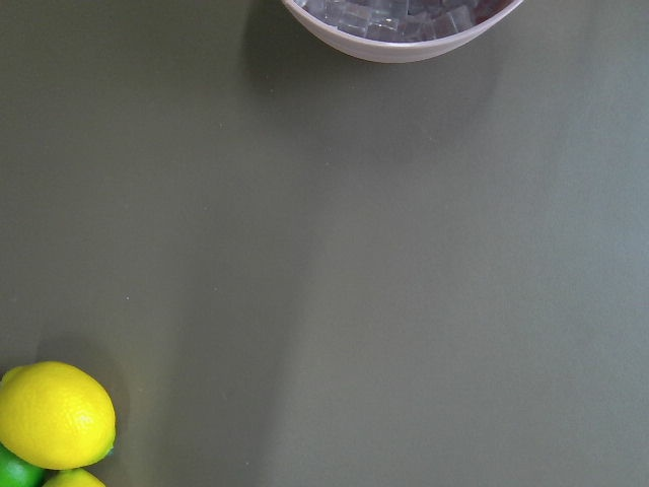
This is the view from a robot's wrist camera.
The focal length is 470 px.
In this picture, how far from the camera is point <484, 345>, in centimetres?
Point <484, 345> sits about 36.8 centimetres away.

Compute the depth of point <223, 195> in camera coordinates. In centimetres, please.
It's about 37.6 centimetres away.

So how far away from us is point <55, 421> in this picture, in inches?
Roughly 12.9 inches from the viewpoint.

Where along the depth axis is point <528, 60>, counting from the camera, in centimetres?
Depth: 37.1 centimetres.

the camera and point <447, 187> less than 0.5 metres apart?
Yes

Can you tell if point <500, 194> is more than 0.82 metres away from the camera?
No

